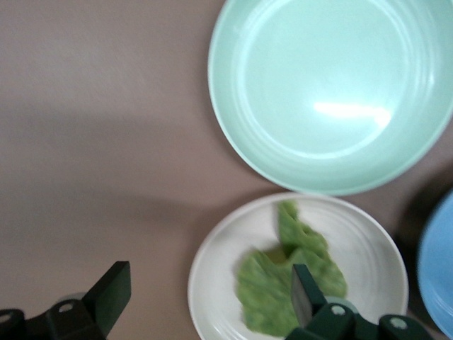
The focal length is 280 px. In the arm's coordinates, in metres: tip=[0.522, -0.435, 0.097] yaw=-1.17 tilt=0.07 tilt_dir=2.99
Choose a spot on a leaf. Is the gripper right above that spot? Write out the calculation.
Leaf: at (283, 290)
Spot straight below the gripper: (220, 229)
Error right in the image ≈ 0.058 m
Error up in the image ≈ -0.066 m
Image right, in the arm's axes = (cos(yaw), sin(yaw)) = (cos(-1.17), sin(-1.17)) = (0.390, -0.921)
Image up, in the arm's axes = (-sin(yaw), cos(yaw)) = (0.921, 0.390)
Move = error right × image right + error up × image up = 0.058 × (0.390, -0.921) + (-0.066) × (0.921, 0.390) = (-0.038, -0.079) m
Target = tip + move = (0.522, -0.435) + (-0.038, -0.079) = (0.484, -0.514) m
Distance to move = √((-0.038)² + (-0.079)²) = 0.088 m
Lined up (within 0.02 m)? 0.088 ≥ 0.02, so no
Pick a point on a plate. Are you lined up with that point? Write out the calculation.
Plate: at (220, 284)
Spot straight below the gripper: (220, 229)
Error right in the image ≈ -0.002 m
Error up in the image ≈ -0.059 m
Image right, in the arm's axes = (cos(yaw), sin(yaw)) = (cos(-1.17), sin(-1.17)) = (0.390, -0.921)
Image up, in the arm's axes = (-sin(yaw), cos(yaw)) = (0.921, 0.390)
Move = error right × image right + error up × image up = -0.002 × (0.390, -0.921) + (-0.059) × (0.921, 0.390) = (-0.055, -0.021) m
Target = tip + move = (0.522, -0.435) + (-0.055, -0.021) = (0.467, -0.456) m
Distance to move = √((-0.055)² + (-0.021)²) = 0.059 m
Lined up (within 0.02 m)? 0.059 ≥ 0.02, so no
